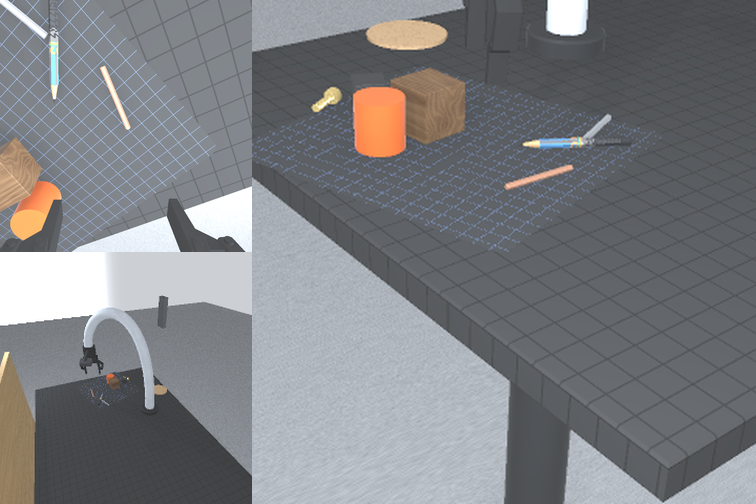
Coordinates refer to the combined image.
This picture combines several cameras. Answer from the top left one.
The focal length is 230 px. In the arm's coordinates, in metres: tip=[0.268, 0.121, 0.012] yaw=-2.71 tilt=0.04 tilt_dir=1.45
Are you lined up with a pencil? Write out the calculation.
Pencil: pixel (53, 45)
Where the gripper would land: (110, 141)
Gap right in the picture: about -0.052 m
Gap up in the picture: about 0.100 m
Picture right, in the arm's axes = (cos(yaw), sin(yaw)) = (cos(-2.71), sin(-2.71)) = (-0.908, -0.418)
Picture up, in the arm's axes = (-sin(yaw), cos(yaw)) = (0.418, -0.908)
Move = gap right * picture right + gap up * picture up = -0.052 * (-0.908, -0.418) + 0.100 * (0.418, -0.908) = (0.089, -0.069) m
New position = tip + move = (0.268, 0.121) + (0.089, -0.069) = (0.357, 0.052) m
Distance to move = sqrt(0.089^2 + (-0.069)^2) = 0.113 m
Lined up (within 0.02 m)? 0.113 >= 0.02, so no
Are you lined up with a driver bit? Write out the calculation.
Driver bit: pixel (115, 97)
Where the gripper would land: (110, 141)
Gap right in the picture: about 0.005 m
Gap up in the picture: about 0.051 m
Picture right, in the arm's axes = (cos(yaw), sin(yaw)) = (cos(-2.71), sin(-2.71)) = (-0.908, -0.418)
Picture up, in the arm's axes = (-sin(yaw), cos(yaw)) = (0.418, -0.908)
Move = gap right * picture right + gap up * picture up = 0.005 * (-0.908, -0.418) + 0.051 * (0.418, -0.908) = (0.017, -0.048) m
New position = tip + move = (0.268, 0.121) + (0.017, -0.048) = (0.285, 0.073) m
Distance to move = sqrt(0.017^2 + (-0.048)^2) = 0.051 m
Lined up (within 0.02 m)? 0.051 >= 0.02, so no
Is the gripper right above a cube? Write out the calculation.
Cube: pixel (3, 177)
Where the gripper would land: (110, 141)
Gap right in the picture: about -0.101 m
Gap up in the picture: about -0.014 m
Picture right, in the arm's axes = (cos(yaw), sin(yaw)) = (cos(-2.71), sin(-2.71)) = (-0.908, -0.418)
Picture up, in the arm's axes = (-sin(yaw), cos(yaw)) = (0.418, -0.908)
Move = gap right * picture right + gap up * picture up = -0.101 * (-0.908, -0.418) + (-0.014) * (0.418, -0.908) = (0.086, 0.055) m
New position = tip + move = (0.268, 0.121) + (0.086, 0.055) = (0.354, 0.176) m
Distance to move = sqrt(0.086^2 + 0.055^2) = 0.102 m
Lined up (within 0.02 m)? 0.102 >= 0.02, so no
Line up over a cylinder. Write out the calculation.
Cylinder: pixel (34, 210)
Where the gripper would land: (110, 141)
Gap right in the picture: about -0.077 m
Gap up in the picture: about -0.053 m
Picture right, in the arm's axes = (cos(yaw), sin(yaw)) = (cos(-2.71), sin(-2.71)) = (-0.908, -0.418)
Picture up, in the arm's axes = (-sin(yaw), cos(yaw)) = (0.418, -0.908)
Move = gap right * picture right + gap up * picture up = -0.077 * (-0.908, -0.418) + (-0.053) * (0.418, -0.908) = (0.048, 0.080) m
New position = tip + move = (0.268, 0.121) + (0.048, 0.080) = (0.316, 0.201) m
Distance to move = sqrt(0.048^2 + 0.080^2) = 0.093 m
Lined up before moving (within 0.02 m)? 0.093 >= 0.02, so no
